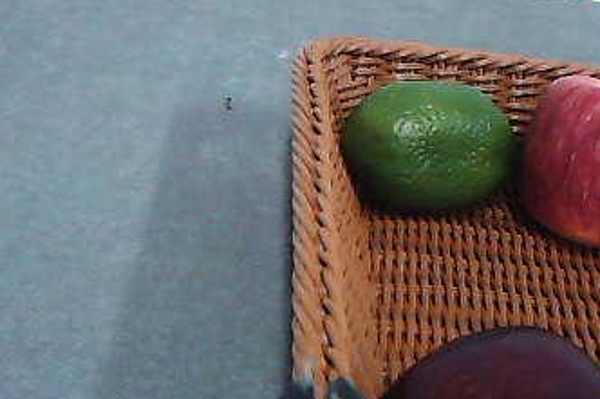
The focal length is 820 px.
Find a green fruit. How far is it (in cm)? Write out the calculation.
Location: (425, 145)
Endpoints: (427, 82), (427, 212)
Apparent size = 212 − 82 = 130 px
Real size ≈ 5.7 cm
Distance = focal length × real size / apparent size = 820 × 5.7 / 130 = 36.0 cm
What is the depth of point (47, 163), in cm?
38.8
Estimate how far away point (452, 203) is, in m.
0.358
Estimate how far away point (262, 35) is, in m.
0.567
